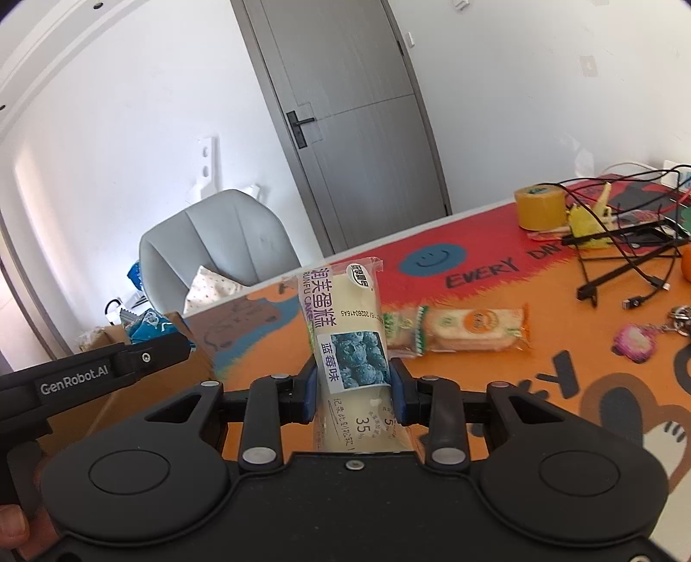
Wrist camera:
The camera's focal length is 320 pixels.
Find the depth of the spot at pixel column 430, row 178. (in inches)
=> 76 inches
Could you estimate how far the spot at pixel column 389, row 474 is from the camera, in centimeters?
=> 5 centimeters
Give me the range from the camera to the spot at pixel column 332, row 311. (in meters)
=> 0.13 meters
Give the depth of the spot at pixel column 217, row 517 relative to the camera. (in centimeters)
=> 4 centimeters
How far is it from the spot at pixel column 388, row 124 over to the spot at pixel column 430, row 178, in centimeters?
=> 44 centimeters
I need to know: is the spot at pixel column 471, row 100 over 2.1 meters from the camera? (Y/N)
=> N
